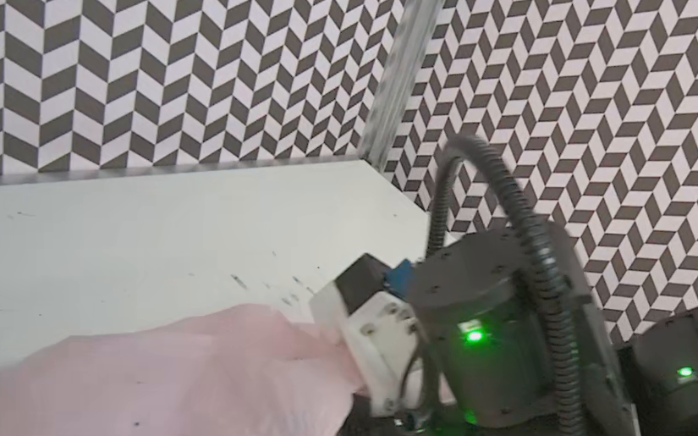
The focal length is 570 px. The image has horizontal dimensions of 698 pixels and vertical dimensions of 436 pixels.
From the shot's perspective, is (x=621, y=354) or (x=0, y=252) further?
(x=0, y=252)

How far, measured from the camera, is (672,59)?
0.576m

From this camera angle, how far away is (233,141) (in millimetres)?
711

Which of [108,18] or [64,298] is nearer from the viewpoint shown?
[64,298]

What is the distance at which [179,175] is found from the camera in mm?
643

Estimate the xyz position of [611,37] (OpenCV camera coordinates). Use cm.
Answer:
(30.3, -19.6, 62.0)

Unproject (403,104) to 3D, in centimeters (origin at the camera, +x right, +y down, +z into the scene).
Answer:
(8.8, -14.6, 82.9)

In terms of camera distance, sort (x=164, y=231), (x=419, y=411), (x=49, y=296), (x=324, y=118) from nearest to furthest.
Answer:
(x=419, y=411) < (x=49, y=296) < (x=164, y=231) < (x=324, y=118)

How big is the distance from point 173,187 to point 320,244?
5.65 inches

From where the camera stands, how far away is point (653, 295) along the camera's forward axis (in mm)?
625

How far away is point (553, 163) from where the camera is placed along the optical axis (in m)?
0.693

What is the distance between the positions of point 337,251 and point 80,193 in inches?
8.68

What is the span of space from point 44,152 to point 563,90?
1.727 ft

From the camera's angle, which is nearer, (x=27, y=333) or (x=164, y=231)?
(x=27, y=333)

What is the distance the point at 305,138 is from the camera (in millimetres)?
780

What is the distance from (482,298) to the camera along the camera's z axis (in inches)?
8.24

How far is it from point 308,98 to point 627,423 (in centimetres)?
60.6

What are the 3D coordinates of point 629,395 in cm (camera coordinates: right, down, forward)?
(11.4, 6.8, 20.8)

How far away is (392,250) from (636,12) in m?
0.373

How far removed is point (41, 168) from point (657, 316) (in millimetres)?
647

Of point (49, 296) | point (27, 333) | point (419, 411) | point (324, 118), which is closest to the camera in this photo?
point (419, 411)

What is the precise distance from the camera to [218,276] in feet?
1.784

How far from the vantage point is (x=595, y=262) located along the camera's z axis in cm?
67.3
